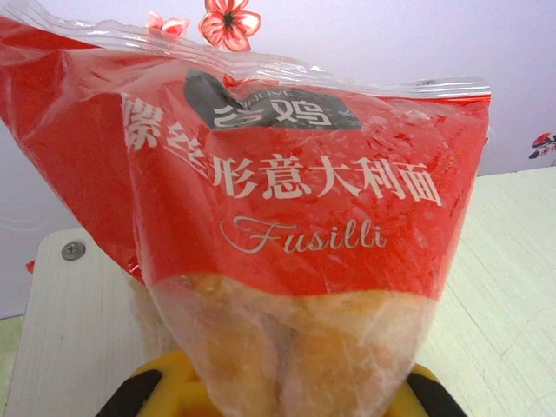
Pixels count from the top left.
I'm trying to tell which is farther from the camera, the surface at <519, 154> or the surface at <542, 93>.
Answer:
The surface at <519, 154>.
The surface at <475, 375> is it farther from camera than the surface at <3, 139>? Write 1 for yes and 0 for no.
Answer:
0
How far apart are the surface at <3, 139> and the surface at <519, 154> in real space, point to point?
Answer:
775 millimeters.
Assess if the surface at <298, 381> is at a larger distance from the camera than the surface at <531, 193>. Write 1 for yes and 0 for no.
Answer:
0
